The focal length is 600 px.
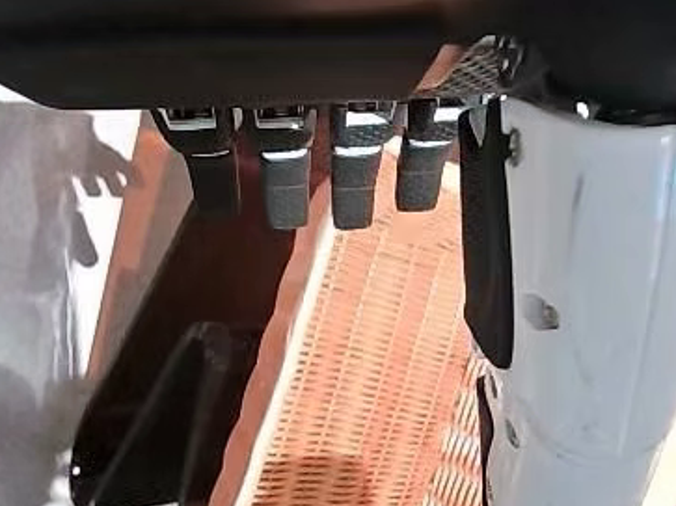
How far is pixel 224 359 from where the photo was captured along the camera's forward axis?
36.6cm

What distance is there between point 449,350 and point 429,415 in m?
0.053

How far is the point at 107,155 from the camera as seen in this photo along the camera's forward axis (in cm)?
61.9

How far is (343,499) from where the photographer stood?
0.427 metres

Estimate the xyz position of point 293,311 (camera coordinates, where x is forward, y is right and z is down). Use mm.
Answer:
(317, -23, 31)

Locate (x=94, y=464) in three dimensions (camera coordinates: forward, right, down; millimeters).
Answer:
(593, -244, 212)

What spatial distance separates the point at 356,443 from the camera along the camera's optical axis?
1.403ft

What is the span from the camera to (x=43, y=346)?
597mm

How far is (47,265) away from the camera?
0.593 meters

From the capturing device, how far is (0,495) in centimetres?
58.6

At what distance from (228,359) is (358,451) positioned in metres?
0.128

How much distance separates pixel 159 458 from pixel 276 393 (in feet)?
0.762

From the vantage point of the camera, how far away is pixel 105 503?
52.3 cm

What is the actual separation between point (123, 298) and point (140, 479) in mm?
209

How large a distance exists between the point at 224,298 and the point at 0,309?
274 mm

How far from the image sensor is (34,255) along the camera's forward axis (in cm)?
58.5

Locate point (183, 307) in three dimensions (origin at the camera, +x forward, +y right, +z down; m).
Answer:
(0.462, -0.119, 0.043)
